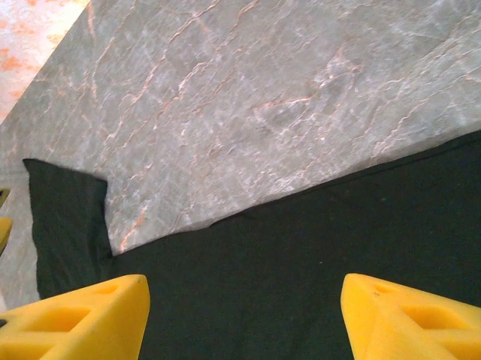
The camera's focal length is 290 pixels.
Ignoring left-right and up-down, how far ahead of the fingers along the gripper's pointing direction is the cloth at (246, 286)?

Around 13.0 centimetres

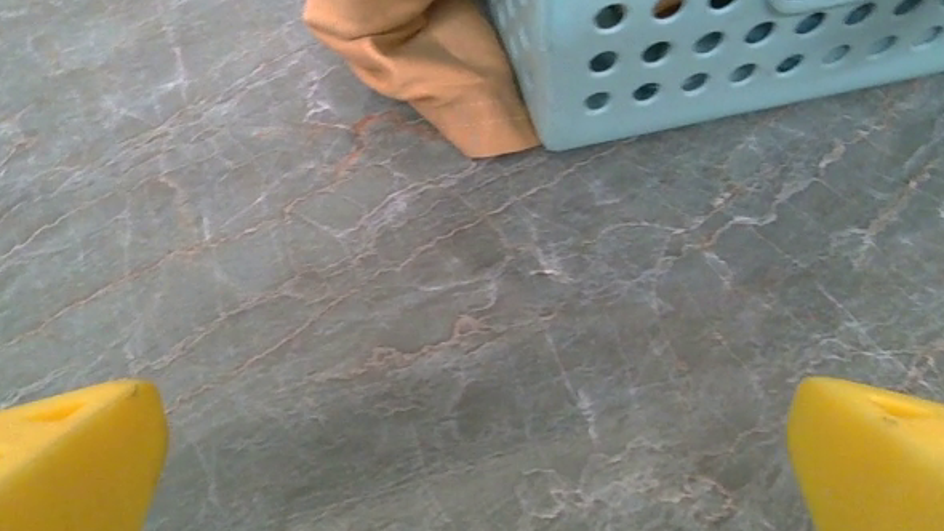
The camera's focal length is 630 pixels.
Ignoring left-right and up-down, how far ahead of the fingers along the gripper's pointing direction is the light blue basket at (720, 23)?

Around 9.2 centimetres

